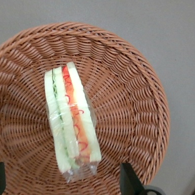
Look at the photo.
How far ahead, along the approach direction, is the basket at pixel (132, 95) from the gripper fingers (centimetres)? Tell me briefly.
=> About 15.3 cm along the axis.
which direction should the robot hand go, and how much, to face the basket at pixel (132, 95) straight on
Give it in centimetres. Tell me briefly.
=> About 9.8 cm to the right and 3.9 cm up.
